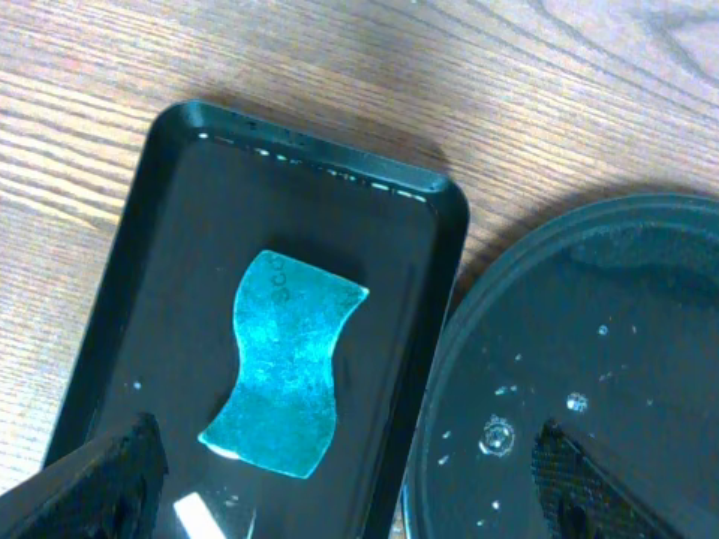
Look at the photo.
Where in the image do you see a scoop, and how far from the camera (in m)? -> I'd need a view that shows the scoop, and this one doesn't.
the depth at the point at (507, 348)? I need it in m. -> 0.320 m
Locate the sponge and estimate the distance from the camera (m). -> (289, 360), 0.277 m
